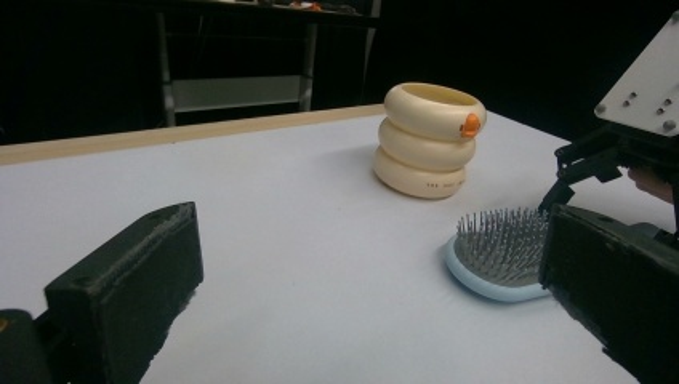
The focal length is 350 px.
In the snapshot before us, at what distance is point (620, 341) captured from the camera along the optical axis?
70 mm

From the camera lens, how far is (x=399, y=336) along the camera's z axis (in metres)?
0.214

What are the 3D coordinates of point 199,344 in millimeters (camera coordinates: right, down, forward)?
(-78, 84, 191)

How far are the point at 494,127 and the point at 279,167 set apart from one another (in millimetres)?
432

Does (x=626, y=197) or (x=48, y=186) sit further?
(x=626, y=197)

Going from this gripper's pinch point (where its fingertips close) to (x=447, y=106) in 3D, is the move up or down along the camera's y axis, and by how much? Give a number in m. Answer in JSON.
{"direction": "up", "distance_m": 0.086}

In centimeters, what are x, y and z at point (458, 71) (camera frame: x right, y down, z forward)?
(51.5, -52.4, 150.0)

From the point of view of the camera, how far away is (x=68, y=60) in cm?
112.4

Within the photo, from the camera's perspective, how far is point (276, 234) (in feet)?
0.928

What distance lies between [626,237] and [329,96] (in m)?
2.379

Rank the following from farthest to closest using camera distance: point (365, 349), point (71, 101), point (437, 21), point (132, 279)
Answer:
point (437, 21), point (71, 101), point (365, 349), point (132, 279)

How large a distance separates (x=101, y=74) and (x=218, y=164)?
1.122 meters

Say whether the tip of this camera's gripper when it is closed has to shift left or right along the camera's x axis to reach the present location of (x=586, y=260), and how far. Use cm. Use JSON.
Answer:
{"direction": "right", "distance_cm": 4.5}

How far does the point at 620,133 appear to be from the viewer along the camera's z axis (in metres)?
0.287

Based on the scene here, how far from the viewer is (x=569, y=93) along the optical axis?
1.189 meters

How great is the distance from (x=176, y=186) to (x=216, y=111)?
162.7cm

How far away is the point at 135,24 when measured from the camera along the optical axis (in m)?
1.228

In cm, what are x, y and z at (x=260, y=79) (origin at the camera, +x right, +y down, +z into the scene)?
(-40.7, -57.9, 177.6)

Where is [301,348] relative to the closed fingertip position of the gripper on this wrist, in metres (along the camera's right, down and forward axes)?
(-0.031, 0.082, 0.085)

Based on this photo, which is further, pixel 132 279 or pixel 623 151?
pixel 623 151

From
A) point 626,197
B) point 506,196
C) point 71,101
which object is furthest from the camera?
point 71,101

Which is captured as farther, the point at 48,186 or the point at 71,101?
the point at 71,101

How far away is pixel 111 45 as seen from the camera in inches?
45.11

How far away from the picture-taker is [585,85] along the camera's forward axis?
114.3 cm

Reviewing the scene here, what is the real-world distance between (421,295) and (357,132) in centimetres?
30.9

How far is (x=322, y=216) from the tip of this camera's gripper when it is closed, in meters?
0.201

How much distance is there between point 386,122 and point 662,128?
21.4 centimetres
